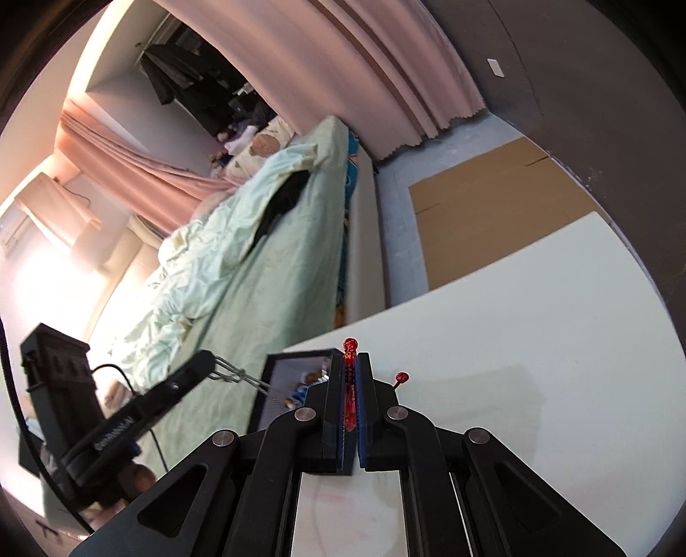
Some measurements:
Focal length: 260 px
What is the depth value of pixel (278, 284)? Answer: around 20.1 inches
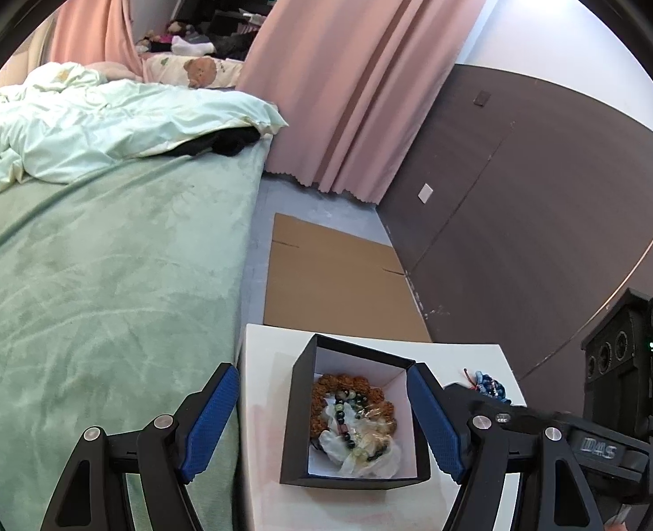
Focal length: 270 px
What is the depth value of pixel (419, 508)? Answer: around 6.7 inches
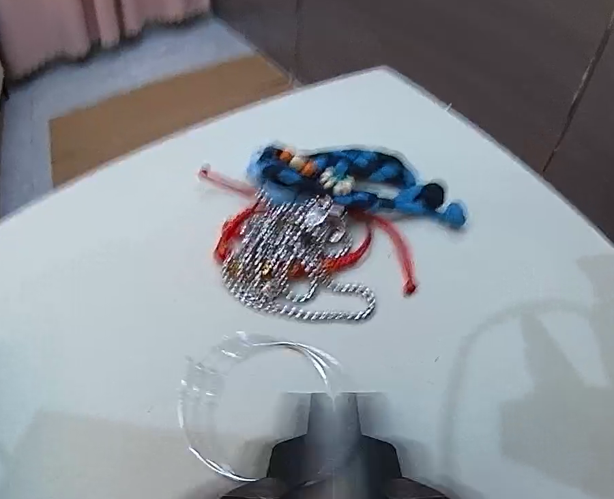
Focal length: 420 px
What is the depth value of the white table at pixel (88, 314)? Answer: around 5.7 inches
